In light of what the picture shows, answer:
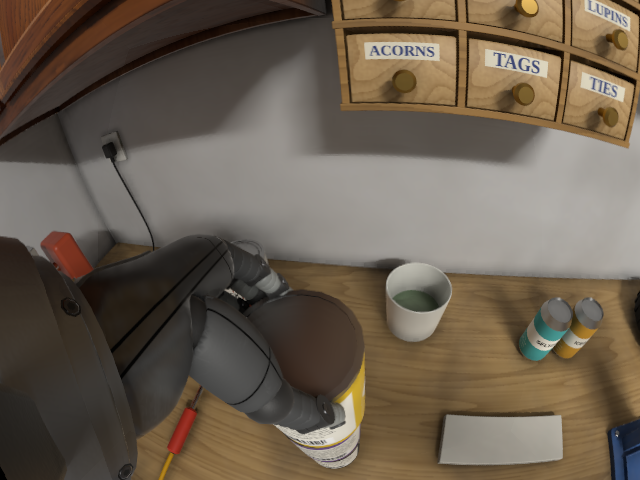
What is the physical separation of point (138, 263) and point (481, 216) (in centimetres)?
56.5

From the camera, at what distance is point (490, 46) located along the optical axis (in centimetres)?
18.4

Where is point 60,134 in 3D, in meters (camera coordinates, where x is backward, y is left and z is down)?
(-0.584, 0.827, -0.336)

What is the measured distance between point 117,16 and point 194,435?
558 millimetres

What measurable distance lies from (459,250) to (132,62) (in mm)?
806

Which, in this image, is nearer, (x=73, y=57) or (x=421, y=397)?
(x=73, y=57)

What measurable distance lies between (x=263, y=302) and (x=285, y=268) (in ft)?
1.69

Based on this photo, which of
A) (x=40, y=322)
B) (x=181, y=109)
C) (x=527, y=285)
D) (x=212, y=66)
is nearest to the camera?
(x=40, y=322)

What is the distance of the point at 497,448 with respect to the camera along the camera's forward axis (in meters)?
0.28

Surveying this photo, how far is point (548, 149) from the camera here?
14.52 inches

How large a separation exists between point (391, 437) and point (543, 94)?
485mm

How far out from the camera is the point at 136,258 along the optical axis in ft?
0.24

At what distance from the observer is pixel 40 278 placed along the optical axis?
28mm

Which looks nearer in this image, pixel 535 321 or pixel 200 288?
pixel 200 288

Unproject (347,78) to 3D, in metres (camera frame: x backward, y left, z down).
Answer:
(-0.242, -0.027, -0.156)

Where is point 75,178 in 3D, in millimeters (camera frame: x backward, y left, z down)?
(-675, 812, -204)

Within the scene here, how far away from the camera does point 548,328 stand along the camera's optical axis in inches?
13.19

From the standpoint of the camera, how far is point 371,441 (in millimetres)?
347

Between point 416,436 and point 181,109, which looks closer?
point 416,436

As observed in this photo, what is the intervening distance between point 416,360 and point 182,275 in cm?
47.5

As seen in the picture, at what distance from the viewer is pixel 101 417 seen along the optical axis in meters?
0.03

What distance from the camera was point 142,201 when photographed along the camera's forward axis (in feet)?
2.28

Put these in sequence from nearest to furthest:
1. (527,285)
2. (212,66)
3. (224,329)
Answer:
(224,329), (212,66), (527,285)
